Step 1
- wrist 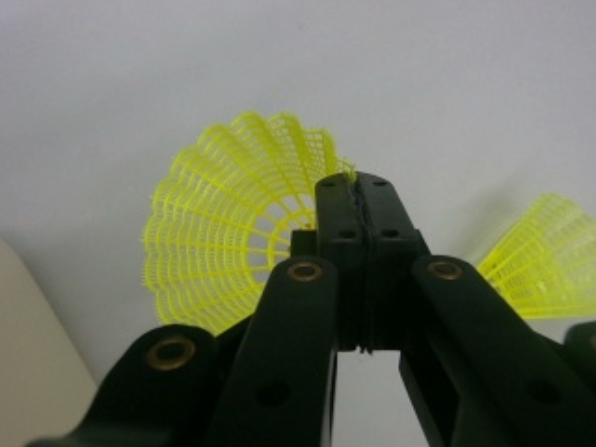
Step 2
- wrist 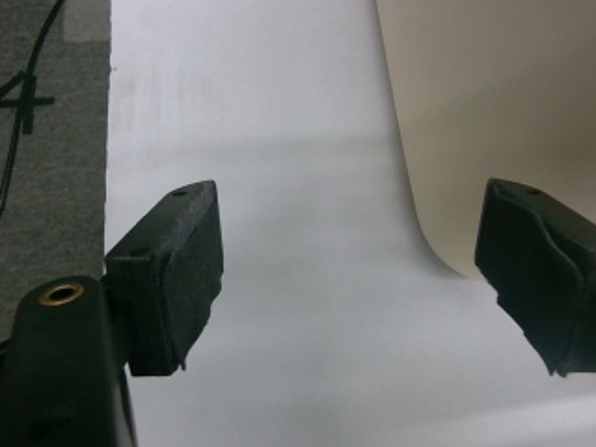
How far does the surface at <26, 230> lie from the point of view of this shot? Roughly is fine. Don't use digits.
Seventy-nine centimetres.
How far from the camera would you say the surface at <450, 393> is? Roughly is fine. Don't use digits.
Sixteen centimetres.
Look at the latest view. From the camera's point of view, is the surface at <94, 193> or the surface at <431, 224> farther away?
The surface at <94, 193>.
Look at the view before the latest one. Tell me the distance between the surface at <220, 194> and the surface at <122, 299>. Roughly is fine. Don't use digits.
Seven centimetres.
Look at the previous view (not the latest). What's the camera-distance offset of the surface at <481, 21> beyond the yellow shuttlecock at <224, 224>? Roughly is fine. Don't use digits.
Six centimetres.
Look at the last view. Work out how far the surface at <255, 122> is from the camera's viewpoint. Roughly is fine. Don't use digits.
Nineteen centimetres.
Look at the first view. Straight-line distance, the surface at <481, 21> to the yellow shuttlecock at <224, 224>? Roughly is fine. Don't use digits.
Nineteen centimetres.
